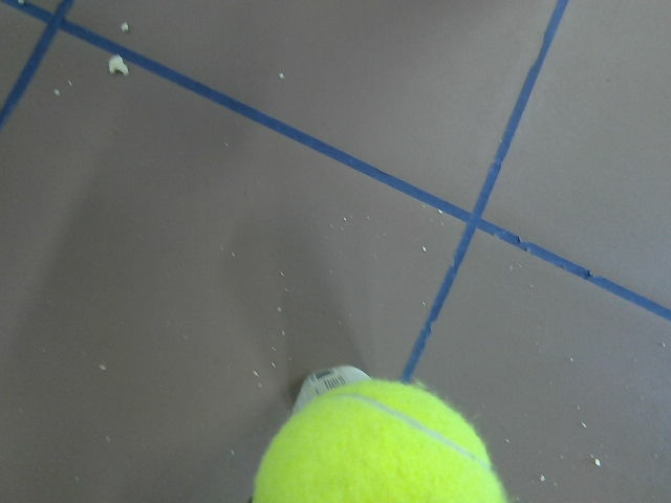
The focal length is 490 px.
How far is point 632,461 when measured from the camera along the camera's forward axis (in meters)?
0.468

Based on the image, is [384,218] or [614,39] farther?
[614,39]

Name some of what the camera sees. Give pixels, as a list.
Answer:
- held ball [377,450]

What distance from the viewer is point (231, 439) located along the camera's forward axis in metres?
0.420

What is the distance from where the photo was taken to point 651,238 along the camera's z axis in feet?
1.558

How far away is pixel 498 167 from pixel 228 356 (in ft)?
0.987

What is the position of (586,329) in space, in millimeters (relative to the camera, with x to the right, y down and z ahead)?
(240, 73, 464)

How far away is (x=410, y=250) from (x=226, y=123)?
19.8 cm

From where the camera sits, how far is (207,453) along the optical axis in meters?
0.417

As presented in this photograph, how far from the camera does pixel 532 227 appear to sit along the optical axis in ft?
1.505

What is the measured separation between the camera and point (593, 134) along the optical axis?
1.538ft

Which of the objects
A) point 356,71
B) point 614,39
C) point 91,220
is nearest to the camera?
point 91,220

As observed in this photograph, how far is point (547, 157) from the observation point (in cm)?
46.2

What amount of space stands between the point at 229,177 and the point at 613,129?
1.215ft

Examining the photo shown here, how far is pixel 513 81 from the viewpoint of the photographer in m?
0.459

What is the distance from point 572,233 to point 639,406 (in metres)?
0.181

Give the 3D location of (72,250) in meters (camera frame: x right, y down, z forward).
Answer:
(-0.219, -0.002, 0.406)

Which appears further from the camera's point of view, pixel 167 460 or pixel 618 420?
pixel 618 420
